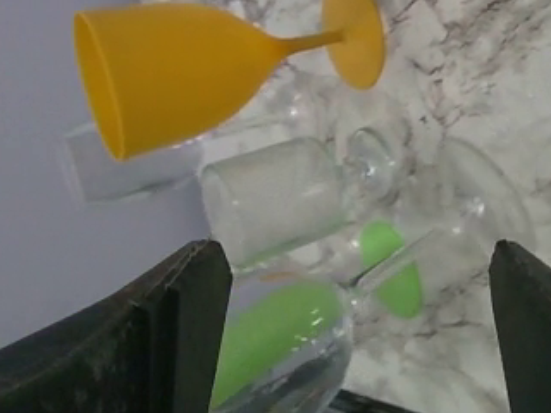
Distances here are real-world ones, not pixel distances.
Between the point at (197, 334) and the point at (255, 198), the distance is two hundred seventy-three millimetres.
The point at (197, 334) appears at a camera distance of one hundred thirty millimetres.
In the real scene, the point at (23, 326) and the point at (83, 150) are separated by four hundred forty-one millimetres, point to point.
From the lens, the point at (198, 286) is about one hundred thirty-one millimetres away.
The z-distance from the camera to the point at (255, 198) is four hundred one millimetres.
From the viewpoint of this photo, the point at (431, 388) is four hundred ninety-one millimetres away.
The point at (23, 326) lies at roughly eight hundred forty-one millimetres from the camera.
